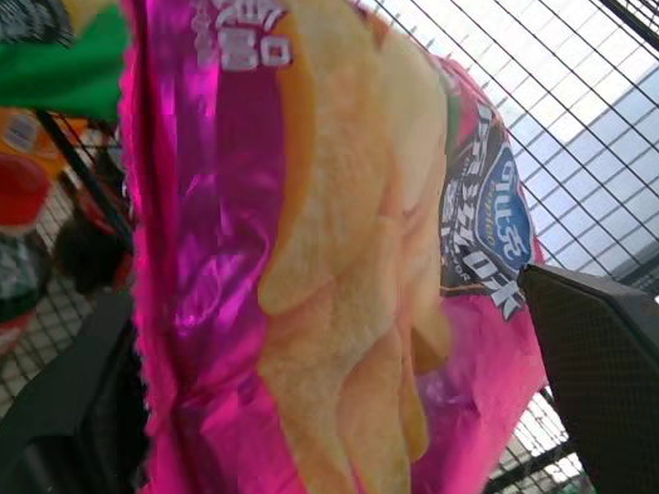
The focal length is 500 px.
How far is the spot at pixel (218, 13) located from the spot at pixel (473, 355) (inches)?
3 in.
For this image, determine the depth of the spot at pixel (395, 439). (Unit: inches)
3 in.
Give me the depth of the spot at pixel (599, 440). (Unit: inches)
3 in.
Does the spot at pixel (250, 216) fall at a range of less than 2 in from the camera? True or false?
False.
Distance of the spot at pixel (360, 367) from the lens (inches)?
3 in.
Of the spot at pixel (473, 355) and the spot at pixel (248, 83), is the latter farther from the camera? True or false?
False.
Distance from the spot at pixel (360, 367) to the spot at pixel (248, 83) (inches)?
2 in.
